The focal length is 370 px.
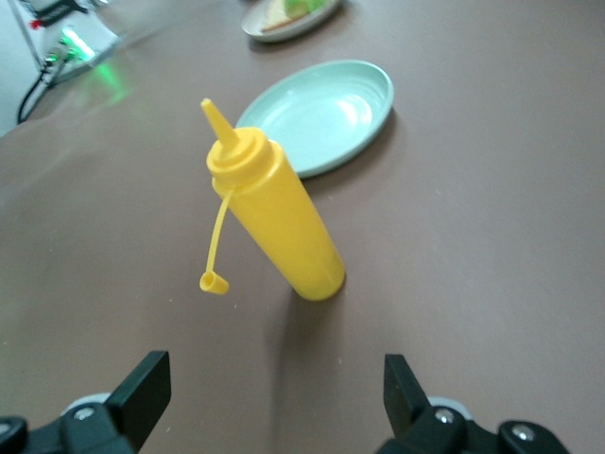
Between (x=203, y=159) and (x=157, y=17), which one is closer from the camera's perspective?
(x=203, y=159)

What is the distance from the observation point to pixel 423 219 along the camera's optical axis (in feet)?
1.017

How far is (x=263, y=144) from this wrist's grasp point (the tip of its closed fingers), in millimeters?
114

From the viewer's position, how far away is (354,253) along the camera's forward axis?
31.7 centimetres

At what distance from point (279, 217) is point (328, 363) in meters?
0.120

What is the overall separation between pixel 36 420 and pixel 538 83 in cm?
57.7

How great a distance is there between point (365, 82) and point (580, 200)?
10.62 inches

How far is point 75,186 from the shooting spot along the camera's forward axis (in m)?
0.599

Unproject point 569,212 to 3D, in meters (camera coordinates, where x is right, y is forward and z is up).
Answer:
(0.195, 0.267, 0.012)

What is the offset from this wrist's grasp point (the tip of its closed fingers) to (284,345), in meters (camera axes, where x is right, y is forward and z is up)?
(-0.006, 0.125, -0.033)

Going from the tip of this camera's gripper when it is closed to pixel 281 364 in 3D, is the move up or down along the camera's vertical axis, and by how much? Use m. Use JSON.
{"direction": "down", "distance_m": 0.045}

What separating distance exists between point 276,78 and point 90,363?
44.9 cm

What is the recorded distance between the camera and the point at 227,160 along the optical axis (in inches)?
7.77

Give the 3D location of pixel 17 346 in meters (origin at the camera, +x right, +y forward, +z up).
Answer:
(-0.328, 0.414, -0.135)

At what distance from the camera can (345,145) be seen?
395 mm

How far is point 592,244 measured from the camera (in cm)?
24.8

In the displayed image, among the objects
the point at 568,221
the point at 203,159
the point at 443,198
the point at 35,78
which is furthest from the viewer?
the point at 35,78

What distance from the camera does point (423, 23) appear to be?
1.638ft

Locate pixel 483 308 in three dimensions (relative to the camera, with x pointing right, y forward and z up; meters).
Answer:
(0.123, 0.250, -0.055)

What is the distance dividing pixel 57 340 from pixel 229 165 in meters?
0.339

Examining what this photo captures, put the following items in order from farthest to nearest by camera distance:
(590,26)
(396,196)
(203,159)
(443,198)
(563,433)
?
(203,159), (590,26), (396,196), (443,198), (563,433)

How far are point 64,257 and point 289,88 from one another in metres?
0.378

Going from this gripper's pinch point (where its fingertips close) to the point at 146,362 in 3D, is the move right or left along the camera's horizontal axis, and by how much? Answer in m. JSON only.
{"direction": "left", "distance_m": 0.048}

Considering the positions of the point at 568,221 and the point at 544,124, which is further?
the point at 544,124

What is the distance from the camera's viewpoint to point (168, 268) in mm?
396

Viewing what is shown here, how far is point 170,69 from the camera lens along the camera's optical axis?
0.758 m

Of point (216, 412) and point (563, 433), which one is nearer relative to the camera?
point (563, 433)
